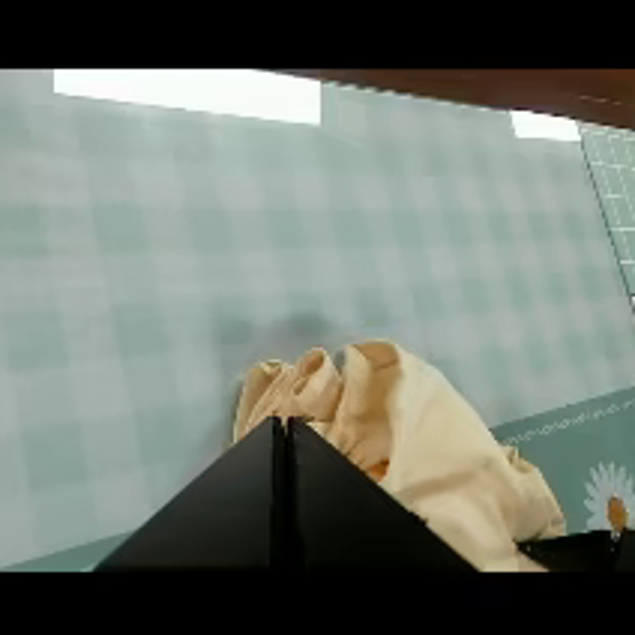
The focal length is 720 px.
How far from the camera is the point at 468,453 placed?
1.981 ft

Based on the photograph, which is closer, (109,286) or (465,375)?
(109,286)

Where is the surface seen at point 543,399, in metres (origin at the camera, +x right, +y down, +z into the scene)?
(0.246, 0.090, 0.789)

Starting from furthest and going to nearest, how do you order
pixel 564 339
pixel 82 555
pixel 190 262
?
1. pixel 564 339
2. pixel 190 262
3. pixel 82 555

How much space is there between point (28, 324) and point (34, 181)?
0.106 metres

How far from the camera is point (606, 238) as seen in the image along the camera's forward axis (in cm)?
97.2

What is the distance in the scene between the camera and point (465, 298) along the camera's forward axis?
757 millimetres

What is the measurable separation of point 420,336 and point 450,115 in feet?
0.954

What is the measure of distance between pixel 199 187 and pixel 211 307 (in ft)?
0.338

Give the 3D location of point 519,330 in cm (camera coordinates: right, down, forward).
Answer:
(22.2, 1.5, 79.7)

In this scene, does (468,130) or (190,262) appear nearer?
(190,262)

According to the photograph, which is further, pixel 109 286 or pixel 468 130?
pixel 468 130

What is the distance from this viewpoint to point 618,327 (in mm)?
928

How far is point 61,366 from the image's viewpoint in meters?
0.476

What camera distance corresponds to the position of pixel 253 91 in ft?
2.156

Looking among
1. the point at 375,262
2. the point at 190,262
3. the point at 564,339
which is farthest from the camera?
the point at 564,339

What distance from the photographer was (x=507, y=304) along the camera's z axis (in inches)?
31.45

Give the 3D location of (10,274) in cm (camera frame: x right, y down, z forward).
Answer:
(-20.4, -2.9, 47.3)

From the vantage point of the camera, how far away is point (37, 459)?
0.449 metres

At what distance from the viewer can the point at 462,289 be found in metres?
0.757

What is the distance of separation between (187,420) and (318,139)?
12.34 inches

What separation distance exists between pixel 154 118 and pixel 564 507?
0.561 metres

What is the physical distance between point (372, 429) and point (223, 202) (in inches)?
8.83
